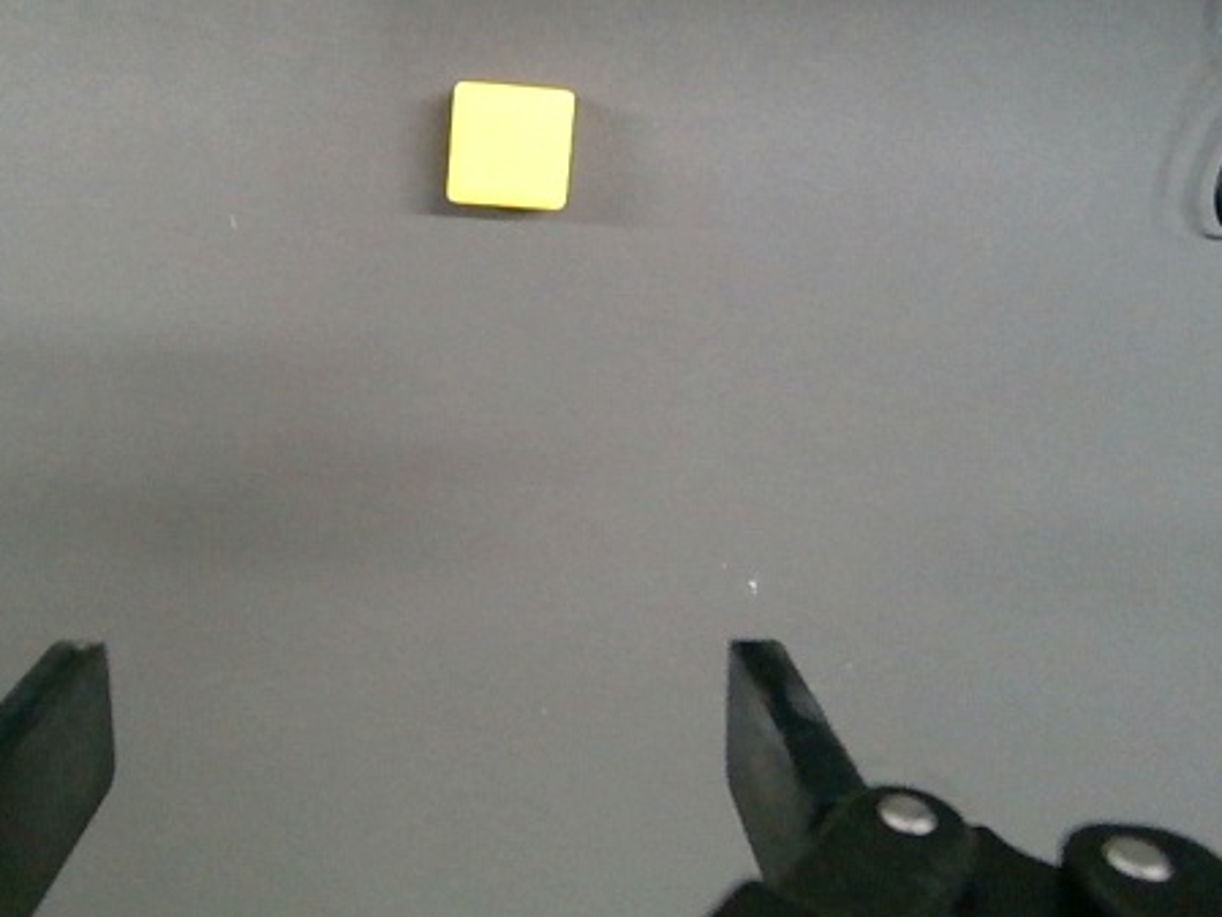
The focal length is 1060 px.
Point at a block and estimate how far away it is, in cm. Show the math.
Position in the image: (510, 140)
Edge pixels: (506, 208), (515, 86)
Size in pixels = sqrt((515 - 506)^2 + (208 - 86)^2) = 122 px
True size: about 5.1 cm
Distance = focal length * true size / size in pixels = 1060 * 5.1 / 122 = 44.3 cm
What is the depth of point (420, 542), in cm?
52.3
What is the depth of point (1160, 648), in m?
0.524
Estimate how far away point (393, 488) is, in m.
0.518
